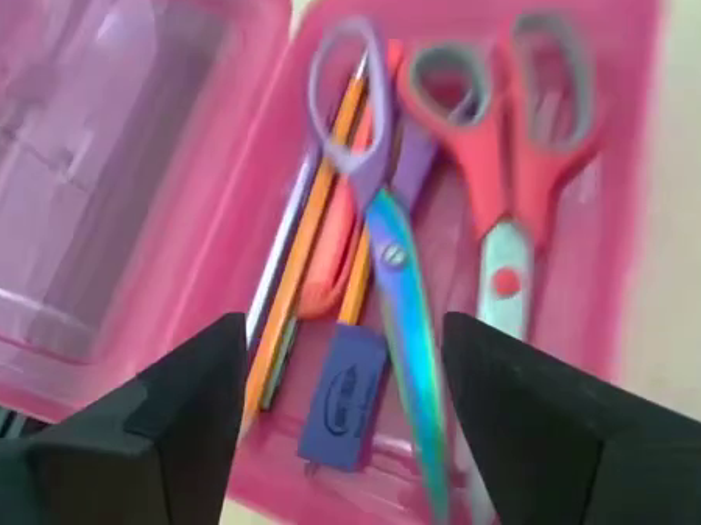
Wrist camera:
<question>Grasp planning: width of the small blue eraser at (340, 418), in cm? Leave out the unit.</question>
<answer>2.2</answer>
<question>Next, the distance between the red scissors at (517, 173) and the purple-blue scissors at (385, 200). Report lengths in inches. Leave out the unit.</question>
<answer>1.9</answer>
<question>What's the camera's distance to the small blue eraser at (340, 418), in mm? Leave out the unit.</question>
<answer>174</answer>
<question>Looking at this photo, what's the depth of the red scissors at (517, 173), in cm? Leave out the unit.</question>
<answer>18.3</answer>
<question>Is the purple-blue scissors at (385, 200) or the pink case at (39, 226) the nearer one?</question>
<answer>purple-blue scissors</answer>
